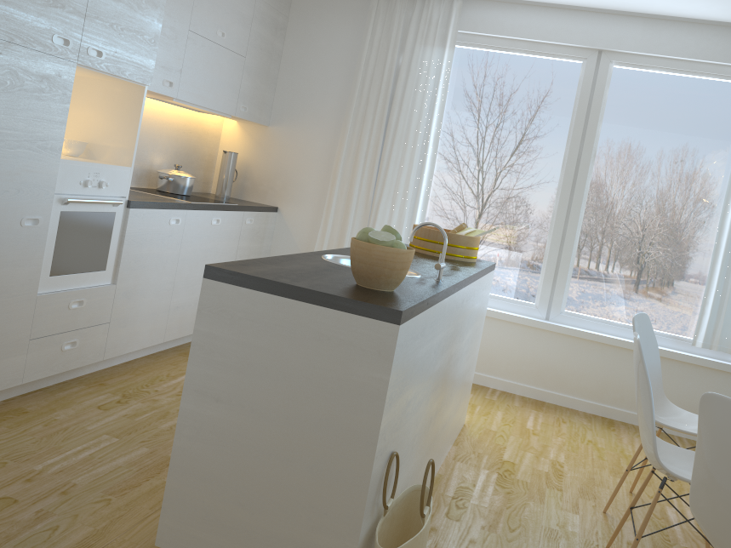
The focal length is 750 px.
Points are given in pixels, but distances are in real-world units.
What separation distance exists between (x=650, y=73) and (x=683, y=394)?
2.16 m

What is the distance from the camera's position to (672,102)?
5061 mm

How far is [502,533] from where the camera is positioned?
3107 mm

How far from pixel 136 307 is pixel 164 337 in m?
0.43

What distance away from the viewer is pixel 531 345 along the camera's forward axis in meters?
5.34

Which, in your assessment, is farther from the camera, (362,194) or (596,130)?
(362,194)

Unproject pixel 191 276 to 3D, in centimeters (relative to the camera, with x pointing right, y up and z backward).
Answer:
(-109, -2, -468)

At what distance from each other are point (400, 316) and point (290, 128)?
155 inches

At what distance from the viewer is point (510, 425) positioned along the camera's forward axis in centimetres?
462

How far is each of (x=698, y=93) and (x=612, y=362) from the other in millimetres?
1904

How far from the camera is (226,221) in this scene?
4.99m

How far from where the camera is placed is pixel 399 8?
17.6ft

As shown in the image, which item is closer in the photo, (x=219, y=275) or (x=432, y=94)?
(x=219, y=275)

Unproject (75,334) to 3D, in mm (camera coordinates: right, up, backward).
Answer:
(-1414, -295, -3682)

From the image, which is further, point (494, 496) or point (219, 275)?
point (494, 496)

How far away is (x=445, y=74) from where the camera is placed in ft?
17.5

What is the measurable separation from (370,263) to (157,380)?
2.25 meters

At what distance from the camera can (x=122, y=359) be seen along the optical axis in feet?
14.2

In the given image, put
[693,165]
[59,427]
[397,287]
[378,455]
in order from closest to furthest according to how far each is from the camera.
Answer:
[378,455], [397,287], [59,427], [693,165]

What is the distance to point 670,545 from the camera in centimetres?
332

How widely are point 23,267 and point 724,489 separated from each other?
2.74 m

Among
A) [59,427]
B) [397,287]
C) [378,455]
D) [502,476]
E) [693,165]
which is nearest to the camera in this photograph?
[378,455]

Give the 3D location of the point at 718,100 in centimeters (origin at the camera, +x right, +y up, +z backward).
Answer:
(235, 115, -499)
